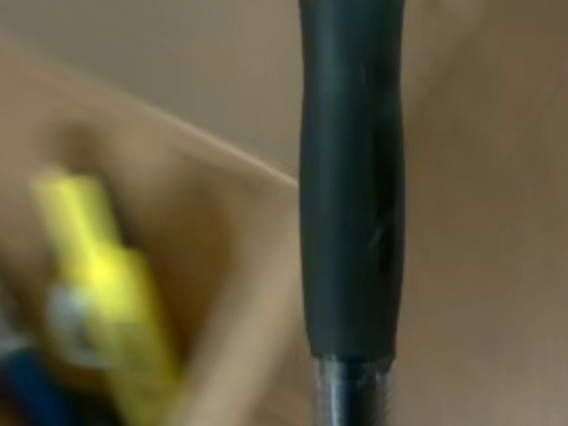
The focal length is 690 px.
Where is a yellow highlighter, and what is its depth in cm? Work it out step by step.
Location: (104, 313)
Opposite edges: (48, 322), (154, 287)
Size in pixels = √((154 − 48)² + (322 − 287)²) = 112 px
True size ≈ 5.0 cm
Depth = focal length × true size ÷ size in pixels = 690 × 5.0 ÷ 112 = 30.8 cm
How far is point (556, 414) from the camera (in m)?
0.298
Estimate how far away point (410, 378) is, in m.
0.301
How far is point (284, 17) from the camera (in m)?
0.245
